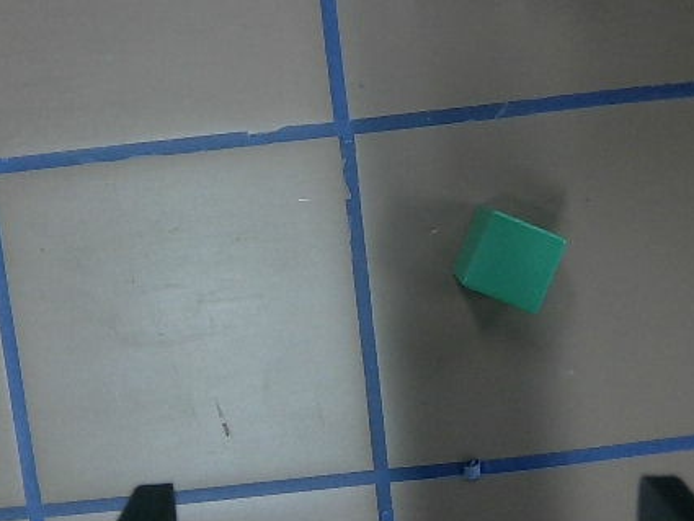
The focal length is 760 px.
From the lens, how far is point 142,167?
491 mm

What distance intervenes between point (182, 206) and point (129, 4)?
13.3cm

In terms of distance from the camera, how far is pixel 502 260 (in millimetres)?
450

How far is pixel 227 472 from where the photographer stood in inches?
20.62

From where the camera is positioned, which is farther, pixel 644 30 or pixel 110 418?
pixel 110 418

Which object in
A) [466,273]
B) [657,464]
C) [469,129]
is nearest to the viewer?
[466,273]

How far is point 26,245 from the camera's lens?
49.9cm

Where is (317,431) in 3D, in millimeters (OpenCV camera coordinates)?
(-20, 116, 519)

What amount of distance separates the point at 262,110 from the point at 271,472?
24.5 centimetres

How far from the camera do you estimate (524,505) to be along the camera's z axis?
0.528 m

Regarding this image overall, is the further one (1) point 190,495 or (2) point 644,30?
(1) point 190,495

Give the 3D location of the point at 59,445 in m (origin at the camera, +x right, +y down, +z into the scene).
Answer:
(-0.196, 0.125, 0.520)

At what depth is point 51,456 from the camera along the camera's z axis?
0.522 m

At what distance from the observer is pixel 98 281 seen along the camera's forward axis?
50.3 centimetres

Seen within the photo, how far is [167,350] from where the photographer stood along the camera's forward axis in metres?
0.510

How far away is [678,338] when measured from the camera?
510 mm

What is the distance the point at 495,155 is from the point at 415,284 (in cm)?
9.9

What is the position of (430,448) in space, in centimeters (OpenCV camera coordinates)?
(5.7, 12.7, 52.2)

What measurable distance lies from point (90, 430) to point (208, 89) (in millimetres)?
244

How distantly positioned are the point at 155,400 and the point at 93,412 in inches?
1.69

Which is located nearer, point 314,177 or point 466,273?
point 466,273

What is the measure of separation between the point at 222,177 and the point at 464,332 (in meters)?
0.190

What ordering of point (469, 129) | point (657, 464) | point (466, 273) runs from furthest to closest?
point (657, 464)
point (469, 129)
point (466, 273)
